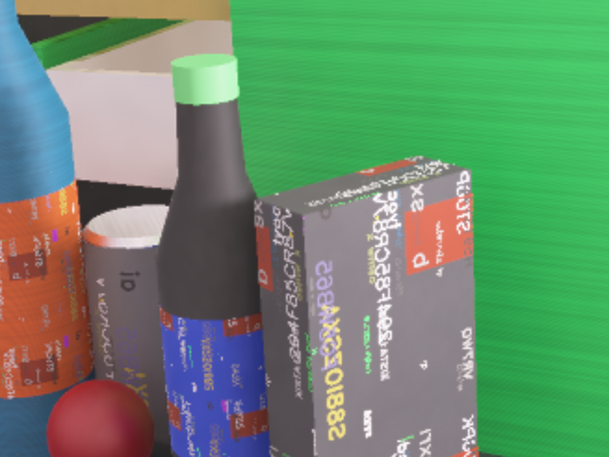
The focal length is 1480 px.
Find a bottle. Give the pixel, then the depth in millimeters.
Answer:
[6, 208], 762 millimeters

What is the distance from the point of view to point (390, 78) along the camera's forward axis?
75.9cm

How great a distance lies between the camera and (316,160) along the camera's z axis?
2.605ft

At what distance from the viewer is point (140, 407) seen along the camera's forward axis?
765mm

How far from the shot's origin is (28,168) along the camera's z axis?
0.761 metres

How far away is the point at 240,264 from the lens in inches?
26.80

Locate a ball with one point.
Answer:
(101, 433)

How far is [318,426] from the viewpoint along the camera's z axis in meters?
0.658

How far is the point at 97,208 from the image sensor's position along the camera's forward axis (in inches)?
56.99
